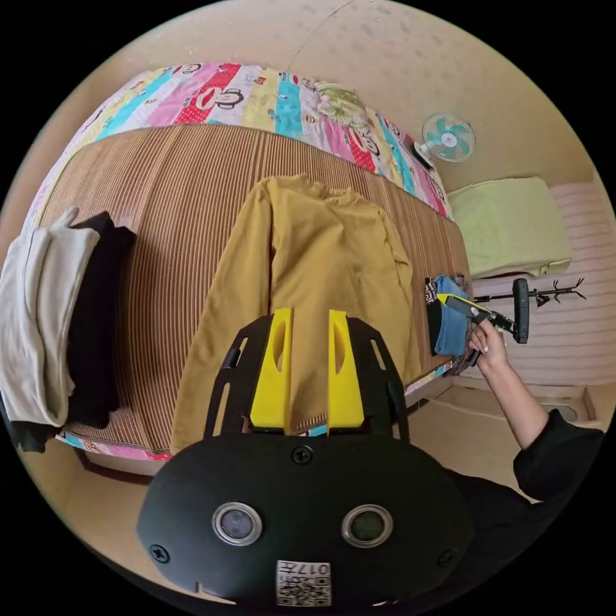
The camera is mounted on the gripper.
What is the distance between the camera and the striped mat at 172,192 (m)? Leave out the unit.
0.305
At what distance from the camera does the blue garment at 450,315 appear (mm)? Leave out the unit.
695
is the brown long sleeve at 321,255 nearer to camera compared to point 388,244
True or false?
true
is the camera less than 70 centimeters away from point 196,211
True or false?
true
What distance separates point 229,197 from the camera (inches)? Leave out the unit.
14.7
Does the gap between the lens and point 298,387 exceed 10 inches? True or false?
true
